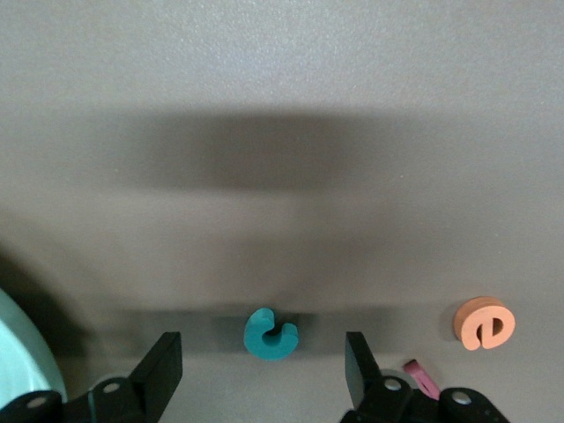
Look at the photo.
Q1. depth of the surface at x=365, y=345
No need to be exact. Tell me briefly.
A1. From where the picture was taken, the surface at x=365, y=345 is about 14 cm away.

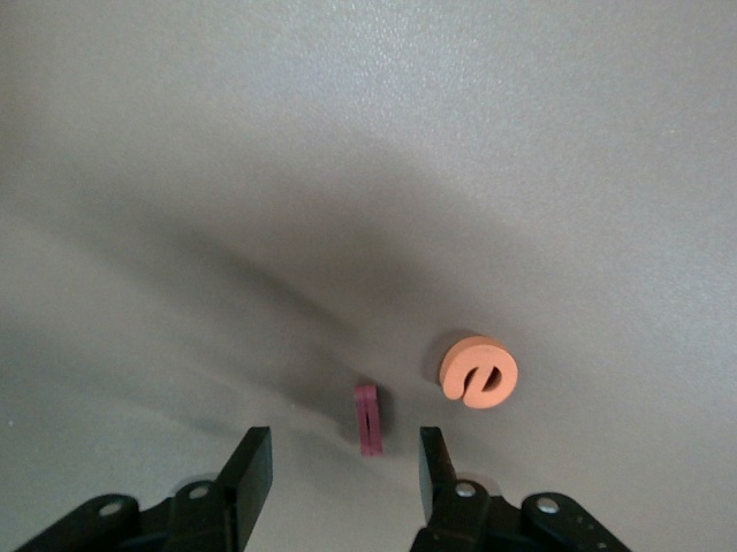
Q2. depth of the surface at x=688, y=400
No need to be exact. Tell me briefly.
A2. From where the picture was taken, the surface at x=688, y=400 is about 17 cm away.

